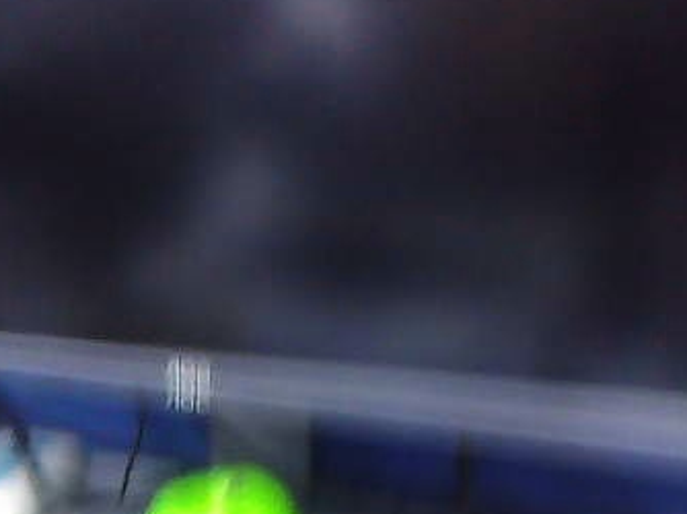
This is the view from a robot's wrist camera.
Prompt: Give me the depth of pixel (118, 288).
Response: About 0.449 meters

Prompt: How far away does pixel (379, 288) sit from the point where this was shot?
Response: About 0.412 meters

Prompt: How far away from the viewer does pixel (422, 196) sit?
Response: About 0.398 meters

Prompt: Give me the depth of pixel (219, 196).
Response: About 0.423 meters

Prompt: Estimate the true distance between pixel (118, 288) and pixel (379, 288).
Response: About 0.130 meters

